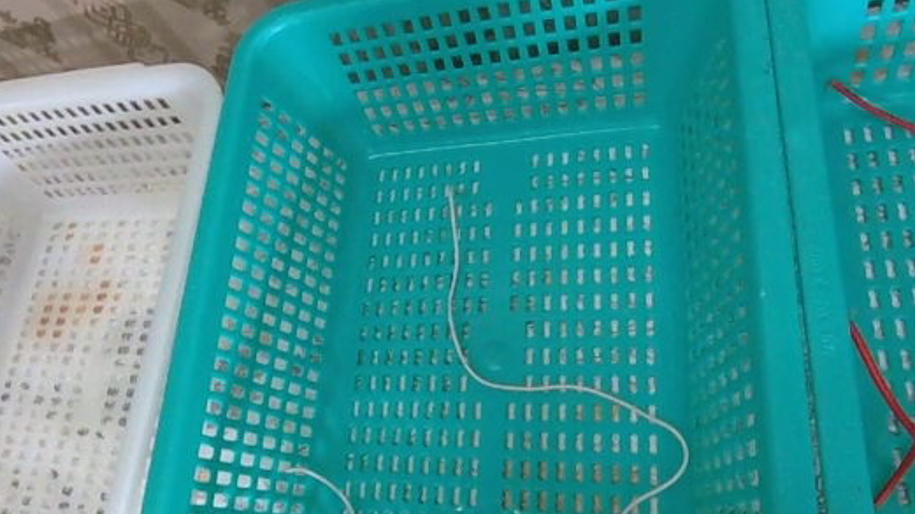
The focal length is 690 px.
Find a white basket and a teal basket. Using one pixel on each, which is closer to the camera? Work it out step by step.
White basket: pixel (27, 223), depth ≈ 51.9 cm
Teal basket: pixel (580, 86), depth ≈ 38.8 cm
Compare the depths: 38.8 < 51.9
Closer to the camera: teal basket
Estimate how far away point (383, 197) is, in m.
0.44
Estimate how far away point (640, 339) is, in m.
0.36
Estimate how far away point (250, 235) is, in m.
0.36
